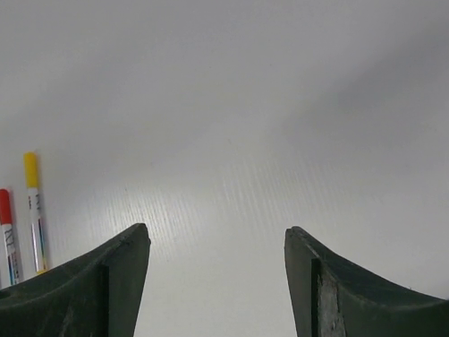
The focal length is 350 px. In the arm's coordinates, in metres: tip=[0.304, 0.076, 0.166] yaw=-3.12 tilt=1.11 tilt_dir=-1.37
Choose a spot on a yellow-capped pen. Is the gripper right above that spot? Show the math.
Yellow-capped pen: pixel (29, 159)
Going straight down, the gripper lands at: (290, 244)
Gap right in the image: about -0.291 m
Gap up in the image: about 0.096 m
Image right, in the arm's axes = (cos(yaw), sin(yaw)) = (cos(-3.12), sin(-3.12)) = (-1.000, -0.022)
Image up, in the arm's axes = (-sin(yaw), cos(yaw)) = (0.022, -1.000)
Move = gap right * image right + gap up * image up = -0.291 * (-1.000, -0.022) + 0.096 * (0.022, -1.000) = (0.293, -0.090) m
Goal = tip + move = (0.304, 0.076) + (0.293, -0.090) = (0.597, -0.014) m
Length of the move = sqrt(0.293^2 + (-0.090)^2) = 0.307 m
Lined up (within 0.02 m)? 0.307 >= 0.02, so no
